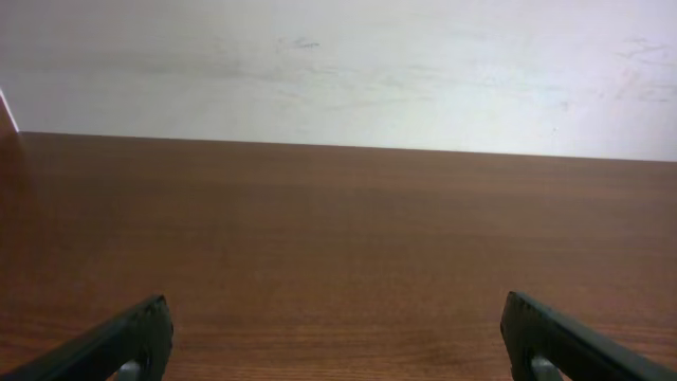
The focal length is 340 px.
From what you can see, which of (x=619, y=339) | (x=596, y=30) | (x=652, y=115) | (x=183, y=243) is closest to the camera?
(x=619, y=339)

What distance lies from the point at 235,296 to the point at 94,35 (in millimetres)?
510

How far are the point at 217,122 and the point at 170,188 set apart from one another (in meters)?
0.182

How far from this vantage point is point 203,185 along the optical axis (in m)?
0.489

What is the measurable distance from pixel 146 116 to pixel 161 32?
0.151m

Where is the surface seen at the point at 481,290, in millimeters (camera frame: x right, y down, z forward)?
(141, 98, 339)

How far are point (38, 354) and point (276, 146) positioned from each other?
42.9 cm

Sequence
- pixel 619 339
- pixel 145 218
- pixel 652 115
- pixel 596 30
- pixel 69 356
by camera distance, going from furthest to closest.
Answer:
pixel 652 115 > pixel 596 30 > pixel 145 218 > pixel 619 339 > pixel 69 356

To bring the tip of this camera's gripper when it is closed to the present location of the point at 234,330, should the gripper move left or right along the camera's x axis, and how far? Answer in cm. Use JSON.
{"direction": "left", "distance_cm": 8.7}

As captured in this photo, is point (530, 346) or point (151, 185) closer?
point (530, 346)

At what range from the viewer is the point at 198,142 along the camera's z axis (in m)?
0.622

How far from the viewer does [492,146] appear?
24.94 inches

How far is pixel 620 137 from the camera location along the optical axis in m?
0.624

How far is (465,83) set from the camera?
0.576 metres

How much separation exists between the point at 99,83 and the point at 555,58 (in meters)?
0.764

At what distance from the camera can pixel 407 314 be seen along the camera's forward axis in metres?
0.310

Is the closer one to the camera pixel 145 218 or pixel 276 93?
pixel 145 218

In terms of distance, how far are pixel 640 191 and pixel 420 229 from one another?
39.7 centimetres

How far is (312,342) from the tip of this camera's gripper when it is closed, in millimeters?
207

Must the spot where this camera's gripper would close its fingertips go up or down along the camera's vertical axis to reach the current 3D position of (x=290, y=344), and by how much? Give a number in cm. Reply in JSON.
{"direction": "down", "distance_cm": 9.0}

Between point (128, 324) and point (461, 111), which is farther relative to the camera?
point (461, 111)

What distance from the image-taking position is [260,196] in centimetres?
47.1

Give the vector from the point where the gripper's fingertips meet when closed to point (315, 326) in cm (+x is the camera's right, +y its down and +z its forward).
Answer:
(-2.0, 8.2, 19.8)

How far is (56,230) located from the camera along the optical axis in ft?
1.273

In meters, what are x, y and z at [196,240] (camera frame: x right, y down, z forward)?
(-0.161, 0.055, 0.384)

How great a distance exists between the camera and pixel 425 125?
614 millimetres

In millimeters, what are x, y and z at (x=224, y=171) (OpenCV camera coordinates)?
(-176, -30, 527)
